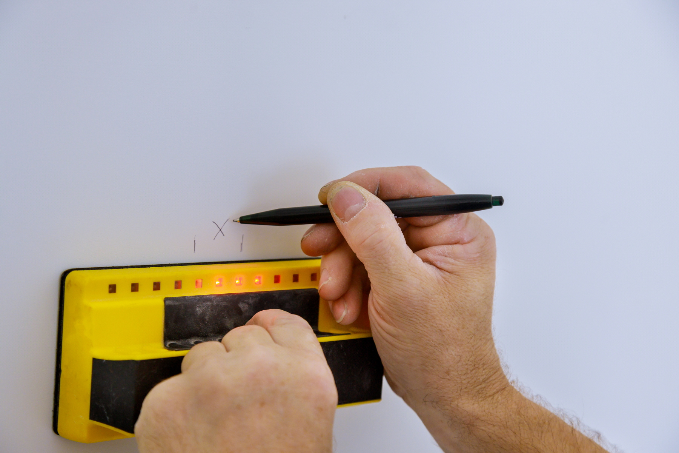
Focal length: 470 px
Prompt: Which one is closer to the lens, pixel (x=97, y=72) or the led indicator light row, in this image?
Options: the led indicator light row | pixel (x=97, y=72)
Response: pixel (x=97, y=72)

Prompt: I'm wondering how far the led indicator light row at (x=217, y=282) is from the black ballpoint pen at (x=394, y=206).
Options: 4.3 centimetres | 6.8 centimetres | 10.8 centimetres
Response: 10.8 centimetres

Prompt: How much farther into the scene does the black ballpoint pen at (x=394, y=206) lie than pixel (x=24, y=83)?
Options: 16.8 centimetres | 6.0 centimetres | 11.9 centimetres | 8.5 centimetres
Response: 6.0 centimetres

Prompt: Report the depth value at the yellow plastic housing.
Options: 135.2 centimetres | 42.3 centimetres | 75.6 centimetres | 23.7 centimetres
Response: 23.7 centimetres

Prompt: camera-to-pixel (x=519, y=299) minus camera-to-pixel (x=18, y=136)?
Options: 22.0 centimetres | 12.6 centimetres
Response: 12.6 centimetres

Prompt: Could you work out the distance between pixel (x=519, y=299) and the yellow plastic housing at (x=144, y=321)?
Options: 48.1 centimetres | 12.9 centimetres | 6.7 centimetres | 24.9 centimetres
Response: 24.9 centimetres

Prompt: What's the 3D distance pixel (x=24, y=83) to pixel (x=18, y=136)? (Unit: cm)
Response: 2.3 centimetres.

